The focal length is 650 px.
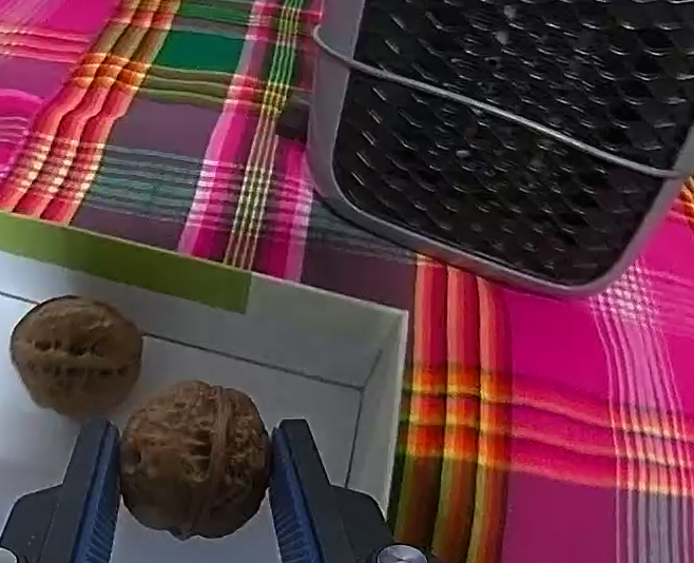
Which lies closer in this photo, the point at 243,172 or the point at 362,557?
the point at 362,557

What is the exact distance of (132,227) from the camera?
0.195 metres

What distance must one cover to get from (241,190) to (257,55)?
95mm

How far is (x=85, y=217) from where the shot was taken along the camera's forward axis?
7.63 inches

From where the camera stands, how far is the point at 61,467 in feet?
0.459

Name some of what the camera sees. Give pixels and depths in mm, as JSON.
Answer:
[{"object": "walnut", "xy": [195, 473], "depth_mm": 103}]

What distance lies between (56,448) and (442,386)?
106mm

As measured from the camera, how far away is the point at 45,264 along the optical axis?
152 millimetres

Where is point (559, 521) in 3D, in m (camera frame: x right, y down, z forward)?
(0.061, 0.064, 0.164)

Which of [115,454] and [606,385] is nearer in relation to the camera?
[115,454]

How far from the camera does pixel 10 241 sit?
14.8cm

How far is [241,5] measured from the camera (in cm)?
30.7

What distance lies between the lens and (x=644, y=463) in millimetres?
182

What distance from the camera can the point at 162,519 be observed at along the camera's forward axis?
0.347 feet

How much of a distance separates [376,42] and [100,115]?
119 millimetres

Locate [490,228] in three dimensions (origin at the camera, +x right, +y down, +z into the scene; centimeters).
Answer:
(4.3, -1.5, 18.7)

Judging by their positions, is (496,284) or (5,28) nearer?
(496,284)
